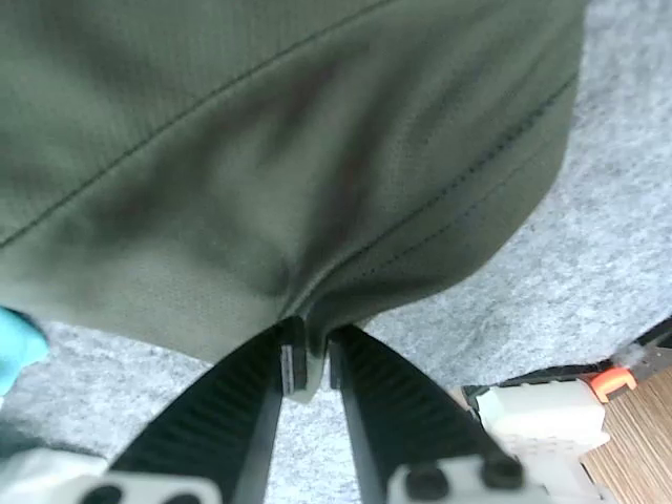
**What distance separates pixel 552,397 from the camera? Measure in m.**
Approximately 0.210 meters

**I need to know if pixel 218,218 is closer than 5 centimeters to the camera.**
No

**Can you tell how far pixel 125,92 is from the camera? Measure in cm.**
Approximately 8.8 centimeters

